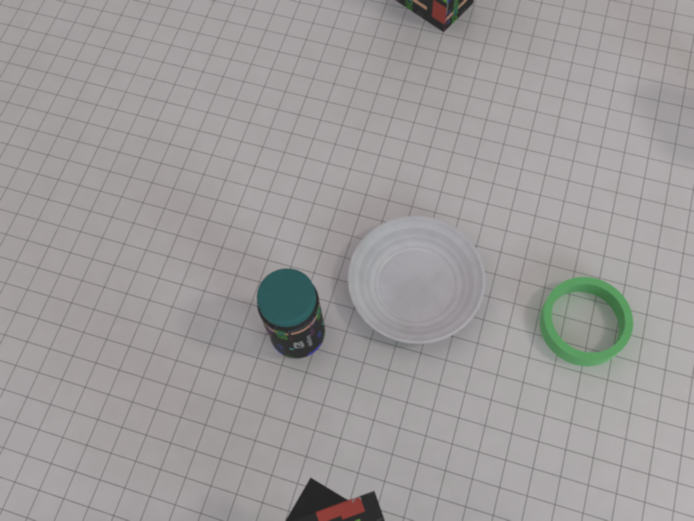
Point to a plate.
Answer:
[416,279]

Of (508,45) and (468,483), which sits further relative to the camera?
(508,45)

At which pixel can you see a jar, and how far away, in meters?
[291,312], 0.714 meters

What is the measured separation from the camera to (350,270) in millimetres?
833

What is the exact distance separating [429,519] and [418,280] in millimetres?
251

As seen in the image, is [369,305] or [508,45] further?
[508,45]

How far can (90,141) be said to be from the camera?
36.96 inches

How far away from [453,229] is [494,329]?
0.389 feet

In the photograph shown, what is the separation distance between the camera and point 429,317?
2.723 ft

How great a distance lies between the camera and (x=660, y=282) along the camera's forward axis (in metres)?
0.84

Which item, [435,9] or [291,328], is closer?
[291,328]

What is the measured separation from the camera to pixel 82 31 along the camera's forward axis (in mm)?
1006

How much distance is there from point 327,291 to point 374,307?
0.06m

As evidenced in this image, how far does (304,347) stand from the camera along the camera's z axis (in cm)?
78.6

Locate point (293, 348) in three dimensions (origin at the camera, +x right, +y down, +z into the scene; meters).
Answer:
(-0.054, 0.090, 0.780)

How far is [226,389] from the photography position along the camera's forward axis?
0.81 meters

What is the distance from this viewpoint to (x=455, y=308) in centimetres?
82.7

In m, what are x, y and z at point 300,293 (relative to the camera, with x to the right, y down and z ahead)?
(-0.044, 0.031, 0.721)

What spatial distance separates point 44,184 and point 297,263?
326 millimetres
